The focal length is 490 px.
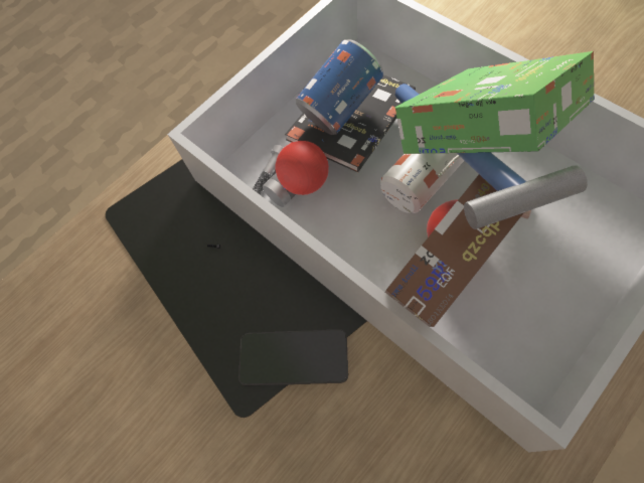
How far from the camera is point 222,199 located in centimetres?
74.3

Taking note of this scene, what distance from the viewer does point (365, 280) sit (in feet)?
1.84

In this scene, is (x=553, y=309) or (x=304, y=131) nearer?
(x=553, y=309)

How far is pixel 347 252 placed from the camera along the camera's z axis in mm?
705

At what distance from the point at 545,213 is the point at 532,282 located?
10.9cm

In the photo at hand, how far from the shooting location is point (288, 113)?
81.9cm

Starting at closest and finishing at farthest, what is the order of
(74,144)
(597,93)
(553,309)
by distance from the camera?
(553,309)
(597,93)
(74,144)

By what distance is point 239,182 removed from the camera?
63.1 cm

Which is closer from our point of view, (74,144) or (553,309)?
(553,309)

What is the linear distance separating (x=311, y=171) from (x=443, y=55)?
11.92 inches

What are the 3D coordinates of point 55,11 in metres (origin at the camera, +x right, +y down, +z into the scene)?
(-1.226, -1.059, 2.262)

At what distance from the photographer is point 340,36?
0.83 meters

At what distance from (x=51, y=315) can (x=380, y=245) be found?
48.6 centimetres

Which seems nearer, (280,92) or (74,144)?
(280,92)

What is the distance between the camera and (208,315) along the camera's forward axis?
687 mm

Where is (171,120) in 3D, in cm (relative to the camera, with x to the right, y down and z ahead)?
(-59.2, -47.7, 193.4)

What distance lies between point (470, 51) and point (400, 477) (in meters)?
0.59

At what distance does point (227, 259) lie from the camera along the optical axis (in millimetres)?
720

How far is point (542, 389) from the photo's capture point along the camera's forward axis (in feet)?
1.99

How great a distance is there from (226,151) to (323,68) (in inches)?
8.39

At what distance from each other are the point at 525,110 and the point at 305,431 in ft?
1.47

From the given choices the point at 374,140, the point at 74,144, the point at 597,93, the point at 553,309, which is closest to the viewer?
the point at 553,309

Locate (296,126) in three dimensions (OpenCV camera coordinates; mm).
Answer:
(-38, -170, 723)
